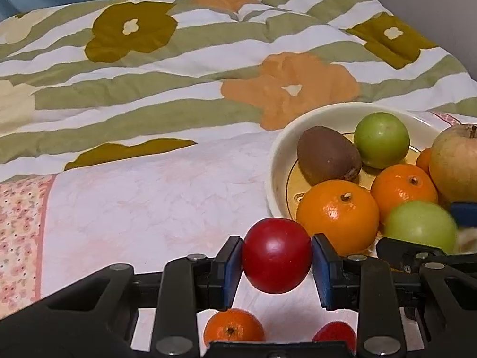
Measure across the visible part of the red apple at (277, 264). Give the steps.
Physical size ≈ 3.2 cm
Edges: (277, 218), (277, 294)
Size in pixels = 294 - 218 = 76 px
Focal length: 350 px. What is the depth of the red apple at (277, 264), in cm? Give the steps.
Distance = focal length × physical size / size in pixels = 350 × 3.2 / 76 = 14.7 cm
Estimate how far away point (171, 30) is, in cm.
77.0
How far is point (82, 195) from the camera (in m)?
0.297
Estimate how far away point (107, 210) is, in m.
0.288
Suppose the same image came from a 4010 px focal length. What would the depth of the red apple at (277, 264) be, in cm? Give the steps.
Distance = focal length × physical size / size in pixels = 4010 × 3.2 / 76 = 168.8 cm
